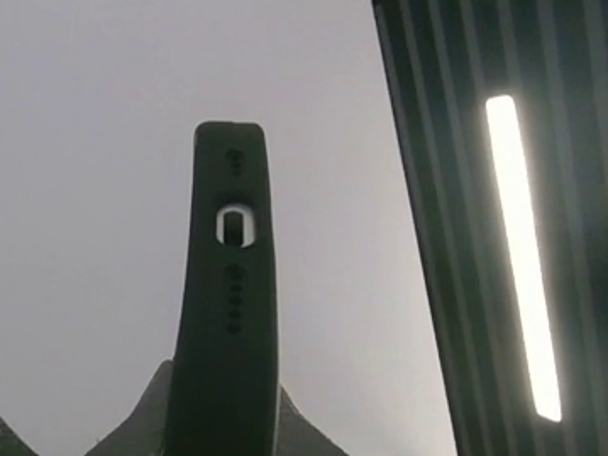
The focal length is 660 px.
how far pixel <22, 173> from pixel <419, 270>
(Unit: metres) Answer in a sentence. The vector from pixel <22, 173> to pixel <419, 270> has a length of 0.574 m.
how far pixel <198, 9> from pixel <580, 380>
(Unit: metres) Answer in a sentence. The vector from pixel <198, 9> to pixel <580, 380> has a length of 2.113 m.
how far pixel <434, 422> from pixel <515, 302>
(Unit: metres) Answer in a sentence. The vector from pixel <434, 422> to pixel <515, 302> has a length of 1.712 m.
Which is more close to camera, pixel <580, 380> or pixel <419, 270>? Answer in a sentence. From the camera's viewpoint, the closer of pixel <580, 380> and pixel <419, 270> is pixel <419, 270>.
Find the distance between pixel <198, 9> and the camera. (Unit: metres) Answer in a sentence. From where the picture was taken, pixel <198, 9> is about 0.806 m away.
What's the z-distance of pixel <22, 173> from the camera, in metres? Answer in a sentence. In camera coordinates, pixel <22, 173> has a depth of 0.710 m.
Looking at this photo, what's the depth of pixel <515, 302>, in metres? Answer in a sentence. From where the picture was taken, pixel <515, 302> is about 2.641 m away.
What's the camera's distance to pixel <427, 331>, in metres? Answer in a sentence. The camera depth at pixel <427, 331> is 1.019 m.
